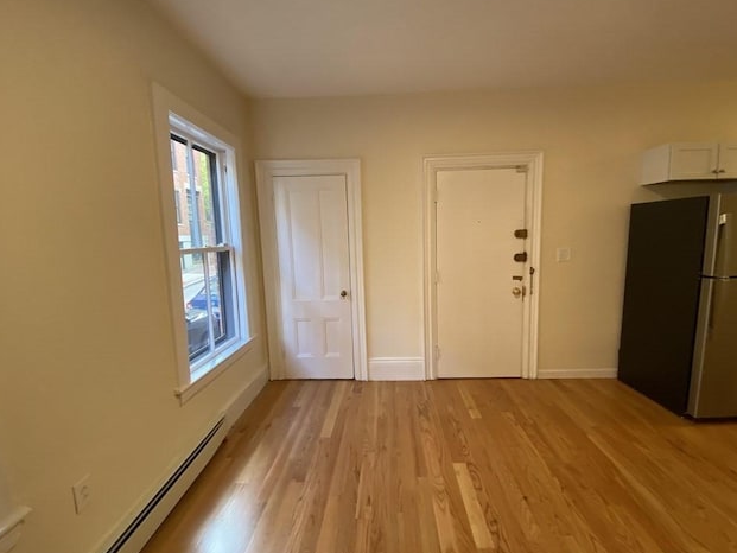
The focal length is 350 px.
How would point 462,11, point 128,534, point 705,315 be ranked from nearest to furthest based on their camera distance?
point 128,534, point 462,11, point 705,315

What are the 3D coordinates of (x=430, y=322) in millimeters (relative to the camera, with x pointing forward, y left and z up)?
(3216, -558, -415)

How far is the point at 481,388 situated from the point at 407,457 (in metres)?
1.21

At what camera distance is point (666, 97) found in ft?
9.60

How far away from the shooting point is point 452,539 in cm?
156

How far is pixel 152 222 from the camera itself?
174 cm

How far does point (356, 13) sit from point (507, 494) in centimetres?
263

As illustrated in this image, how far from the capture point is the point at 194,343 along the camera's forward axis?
2.34 metres

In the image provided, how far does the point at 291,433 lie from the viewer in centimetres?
245

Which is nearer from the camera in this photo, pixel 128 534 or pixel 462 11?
pixel 128 534

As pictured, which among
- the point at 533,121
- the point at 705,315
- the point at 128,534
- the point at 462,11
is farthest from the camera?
the point at 533,121

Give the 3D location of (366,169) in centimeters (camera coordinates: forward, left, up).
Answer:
(308, 2, 93)

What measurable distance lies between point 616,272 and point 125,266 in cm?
361

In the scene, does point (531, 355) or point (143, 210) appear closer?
point (143, 210)

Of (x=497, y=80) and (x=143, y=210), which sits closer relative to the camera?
(x=143, y=210)

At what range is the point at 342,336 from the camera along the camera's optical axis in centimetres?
328

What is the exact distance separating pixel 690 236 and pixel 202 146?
11.3 feet

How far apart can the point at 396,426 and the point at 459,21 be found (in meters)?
2.54

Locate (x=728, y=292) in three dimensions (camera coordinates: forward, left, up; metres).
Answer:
(2.33, -2.36, -0.11)

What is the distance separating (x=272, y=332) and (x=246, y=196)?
1242mm

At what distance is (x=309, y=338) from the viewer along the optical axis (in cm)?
329

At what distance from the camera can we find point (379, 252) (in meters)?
3.18

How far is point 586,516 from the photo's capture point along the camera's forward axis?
1.67 m
